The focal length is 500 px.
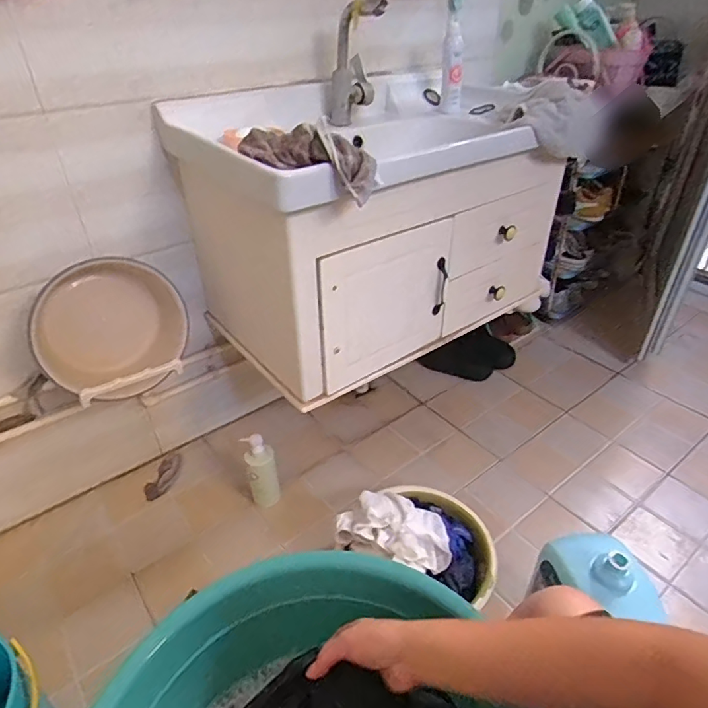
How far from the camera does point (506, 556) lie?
1152 millimetres

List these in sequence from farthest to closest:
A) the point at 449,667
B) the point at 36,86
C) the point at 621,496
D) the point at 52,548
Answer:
the point at 621,496, the point at 52,548, the point at 36,86, the point at 449,667

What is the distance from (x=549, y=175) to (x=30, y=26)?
1.042 meters

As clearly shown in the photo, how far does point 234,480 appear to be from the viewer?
4.311ft

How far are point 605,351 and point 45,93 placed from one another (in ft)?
5.914

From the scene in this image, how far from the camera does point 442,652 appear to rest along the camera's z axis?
440 millimetres

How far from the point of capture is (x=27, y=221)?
3.043ft

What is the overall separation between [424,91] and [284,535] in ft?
3.832

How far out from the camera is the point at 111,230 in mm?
1038

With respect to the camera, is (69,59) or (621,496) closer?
(69,59)

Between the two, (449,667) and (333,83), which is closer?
(449,667)

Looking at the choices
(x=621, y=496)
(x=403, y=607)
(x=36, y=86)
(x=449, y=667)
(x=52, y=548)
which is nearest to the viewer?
(x=449, y=667)

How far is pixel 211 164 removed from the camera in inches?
33.69

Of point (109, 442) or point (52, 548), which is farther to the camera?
point (109, 442)

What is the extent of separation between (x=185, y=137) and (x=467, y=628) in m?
0.874

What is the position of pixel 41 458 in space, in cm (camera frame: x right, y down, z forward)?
(-75.5, 25.3, 120.6)

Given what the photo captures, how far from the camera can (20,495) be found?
1.208 meters

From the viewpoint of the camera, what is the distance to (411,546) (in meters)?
0.938

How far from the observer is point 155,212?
1.080 meters

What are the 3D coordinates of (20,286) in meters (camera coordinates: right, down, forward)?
(-0.643, -0.129, 0.964)

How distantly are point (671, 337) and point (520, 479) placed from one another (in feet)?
3.220

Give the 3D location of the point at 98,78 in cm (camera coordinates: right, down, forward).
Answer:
(-47.2, -50.9, 92.3)

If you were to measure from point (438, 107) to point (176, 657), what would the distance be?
128.7 centimetres
